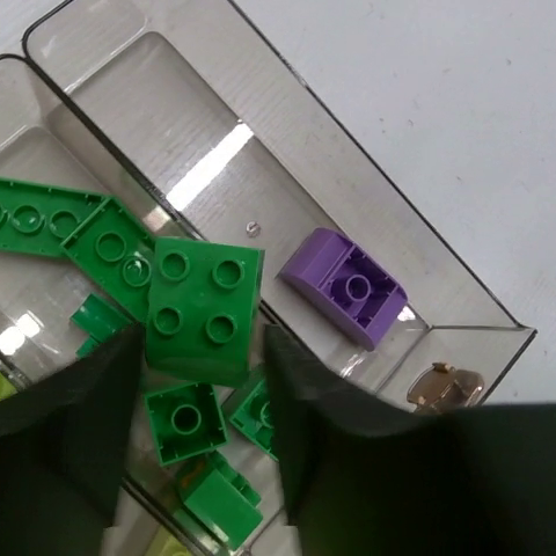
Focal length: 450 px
If the arm picks up the purple brick at pixel column 342, row 280 and sets it down on the green brick at pixel column 110, row 246, is its sideways motion in the image leftward?
yes
Listing them left to right as the camera sees them, which should I name first, the purple brick at pixel column 342, row 280 or the green brick at pixel column 110, row 246?
the green brick
